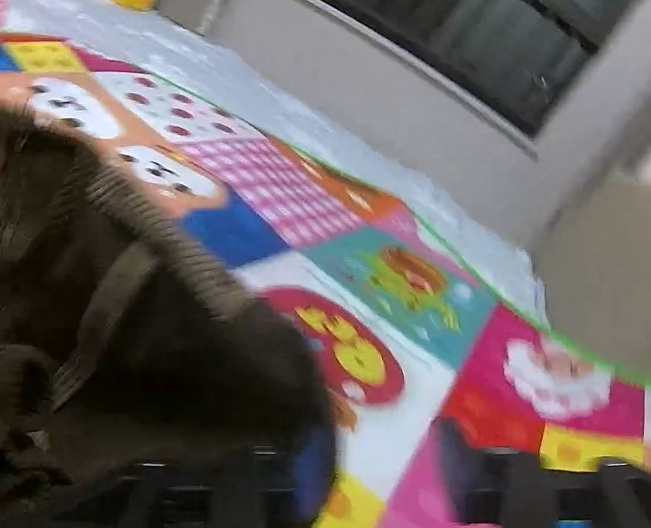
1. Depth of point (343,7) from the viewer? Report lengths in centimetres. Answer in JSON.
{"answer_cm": 204.4}
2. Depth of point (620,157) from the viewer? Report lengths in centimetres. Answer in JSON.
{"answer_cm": 165.9}
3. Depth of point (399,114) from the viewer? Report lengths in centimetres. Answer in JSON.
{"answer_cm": 202.5}
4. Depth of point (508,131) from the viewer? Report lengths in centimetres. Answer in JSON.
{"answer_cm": 191.2}
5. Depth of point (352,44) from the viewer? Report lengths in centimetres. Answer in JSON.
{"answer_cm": 200.0}
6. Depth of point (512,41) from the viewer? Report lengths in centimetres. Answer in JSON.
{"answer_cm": 192.6}
